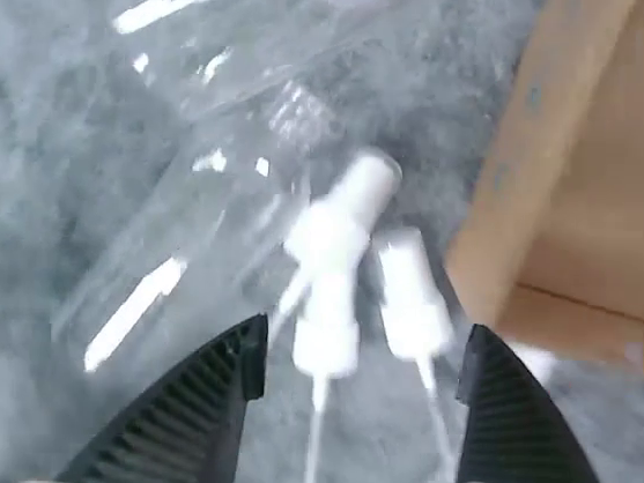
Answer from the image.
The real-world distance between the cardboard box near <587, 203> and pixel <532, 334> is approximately 50 millimeters.
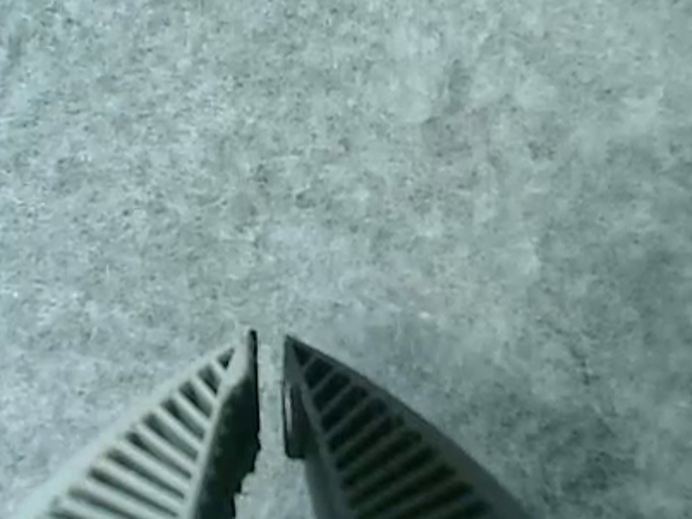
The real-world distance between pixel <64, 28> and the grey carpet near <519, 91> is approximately 101 millimeters.
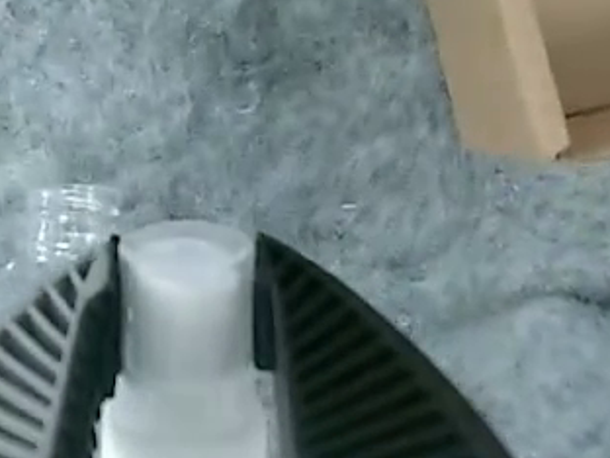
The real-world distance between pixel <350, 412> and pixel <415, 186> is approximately 97 millimeters.
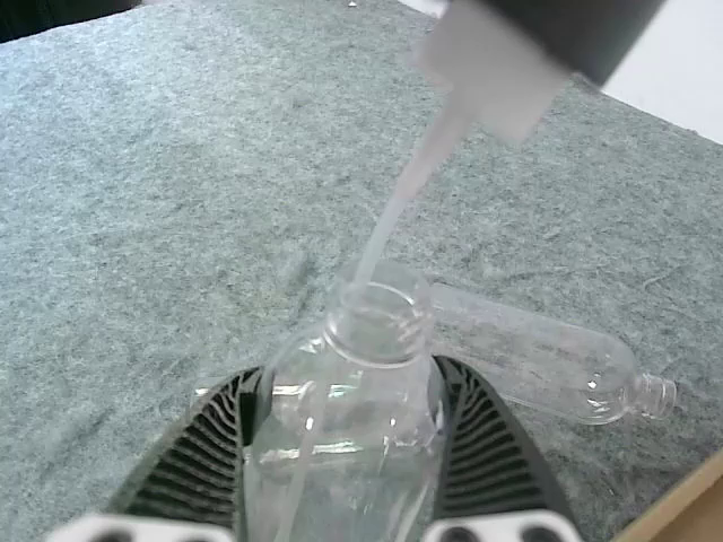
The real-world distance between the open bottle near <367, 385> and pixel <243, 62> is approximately 349 millimeters.
